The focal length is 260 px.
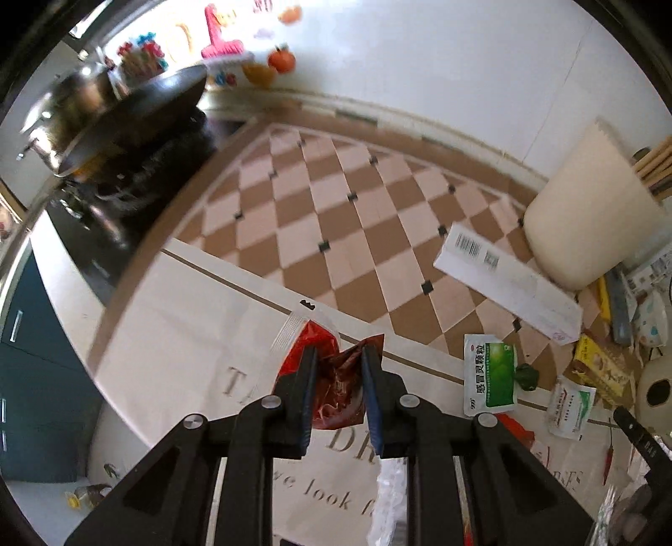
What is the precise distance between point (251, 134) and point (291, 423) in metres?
0.48

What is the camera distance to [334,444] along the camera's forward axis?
0.20 meters

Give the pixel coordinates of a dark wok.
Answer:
(138, 109)

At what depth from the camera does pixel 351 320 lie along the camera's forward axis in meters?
0.27

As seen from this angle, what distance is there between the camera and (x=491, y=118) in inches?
11.12

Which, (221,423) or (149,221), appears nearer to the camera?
(221,423)

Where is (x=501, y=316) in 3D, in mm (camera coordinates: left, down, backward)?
(-205, 42, -269)

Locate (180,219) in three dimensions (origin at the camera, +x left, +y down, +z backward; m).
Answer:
(0.233, -0.095, -0.324)

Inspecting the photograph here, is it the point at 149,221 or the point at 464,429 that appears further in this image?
the point at 149,221

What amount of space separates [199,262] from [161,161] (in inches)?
9.12

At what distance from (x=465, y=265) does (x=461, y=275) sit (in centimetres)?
1.3

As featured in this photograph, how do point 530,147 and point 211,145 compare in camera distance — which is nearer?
point 530,147

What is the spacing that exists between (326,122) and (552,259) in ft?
1.44

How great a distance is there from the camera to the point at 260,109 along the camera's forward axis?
43.8cm

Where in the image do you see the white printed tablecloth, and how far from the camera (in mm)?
[189,335], 257 mm

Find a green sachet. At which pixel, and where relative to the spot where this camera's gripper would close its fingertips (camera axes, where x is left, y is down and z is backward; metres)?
[489, 374], offset (-0.166, 0.064, -0.100)

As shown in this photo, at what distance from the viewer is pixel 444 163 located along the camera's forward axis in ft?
1.21

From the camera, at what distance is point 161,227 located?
0.32 meters

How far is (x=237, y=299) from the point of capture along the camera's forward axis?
276 mm

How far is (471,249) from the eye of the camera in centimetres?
28.4

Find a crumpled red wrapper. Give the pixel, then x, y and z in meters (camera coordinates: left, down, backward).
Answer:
(339, 390), at (-0.002, 0.052, -0.116)
